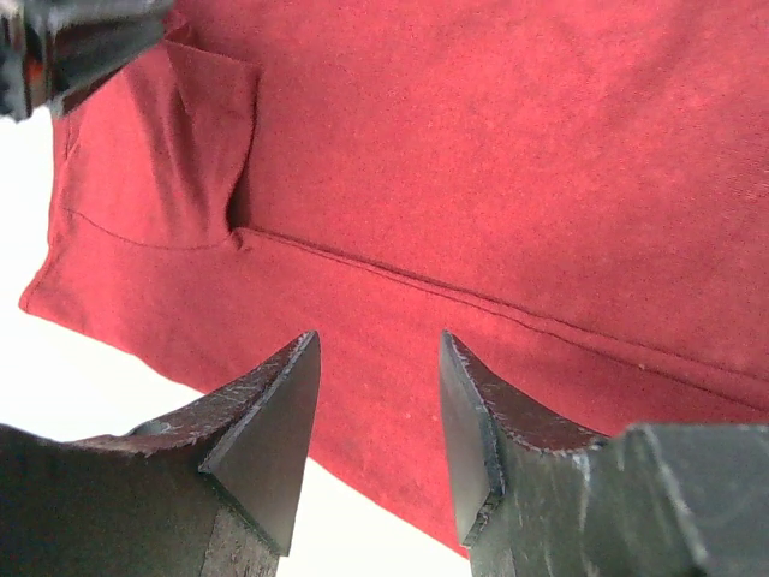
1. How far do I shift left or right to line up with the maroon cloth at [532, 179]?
right: 6.0 centimeters
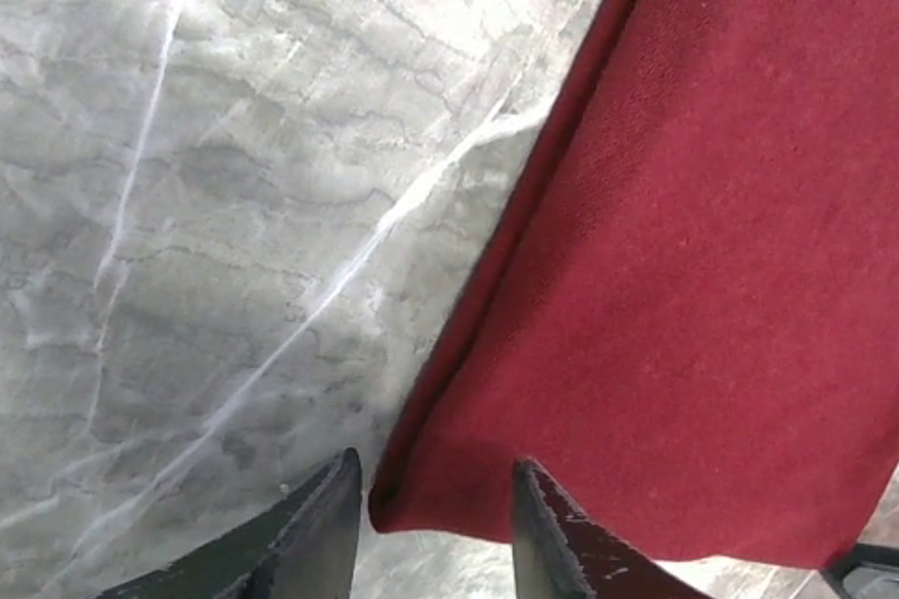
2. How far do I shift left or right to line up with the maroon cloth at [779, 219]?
right: 9.1 centimeters
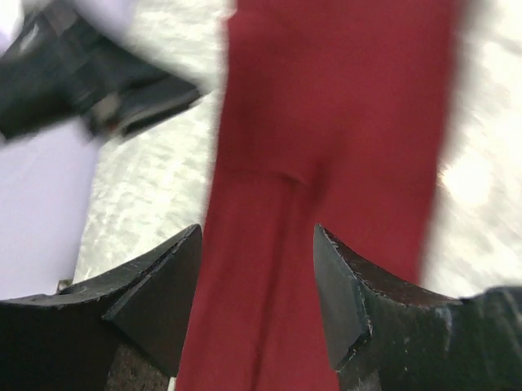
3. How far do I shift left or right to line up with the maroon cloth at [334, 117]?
right: 6.0 centimeters
